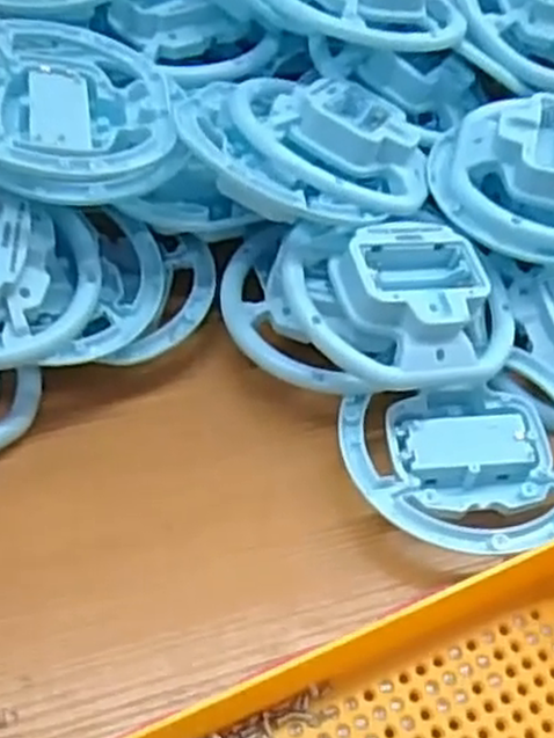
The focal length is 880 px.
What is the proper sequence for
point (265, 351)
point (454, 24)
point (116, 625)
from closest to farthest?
1. point (116, 625)
2. point (265, 351)
3. point (454, 24)

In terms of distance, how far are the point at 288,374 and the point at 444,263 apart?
0.085 meters

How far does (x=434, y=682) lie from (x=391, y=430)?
0.358ft

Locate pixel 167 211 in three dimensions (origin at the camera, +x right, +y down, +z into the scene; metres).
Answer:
(-0.049, -0.070, 0.401)

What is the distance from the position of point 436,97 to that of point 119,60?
0.161 meters

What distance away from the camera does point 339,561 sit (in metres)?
0.357

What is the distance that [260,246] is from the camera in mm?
417

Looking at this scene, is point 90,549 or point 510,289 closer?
point 90,549

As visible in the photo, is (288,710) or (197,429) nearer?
(288,710)

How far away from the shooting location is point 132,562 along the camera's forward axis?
1.141ft

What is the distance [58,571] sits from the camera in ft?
1.111

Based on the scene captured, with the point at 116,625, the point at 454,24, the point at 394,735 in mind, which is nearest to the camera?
the point at 394,735

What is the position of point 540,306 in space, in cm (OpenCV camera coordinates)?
(11.7, -2.7, 40.0)

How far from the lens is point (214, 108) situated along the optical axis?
1.328 ft

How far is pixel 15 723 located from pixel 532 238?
28.6cm

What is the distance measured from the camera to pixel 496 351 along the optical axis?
0.383m

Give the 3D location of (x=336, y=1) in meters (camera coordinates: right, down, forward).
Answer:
(0.027, -0.169, 0.425)

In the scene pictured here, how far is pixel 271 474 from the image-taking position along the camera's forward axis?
381mm

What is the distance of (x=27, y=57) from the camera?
1.303 ft

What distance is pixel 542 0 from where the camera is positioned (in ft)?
1.477

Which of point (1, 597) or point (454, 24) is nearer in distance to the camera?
point (1, 597)

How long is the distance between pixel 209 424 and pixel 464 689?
0.156 metres

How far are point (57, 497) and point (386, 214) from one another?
0.182m
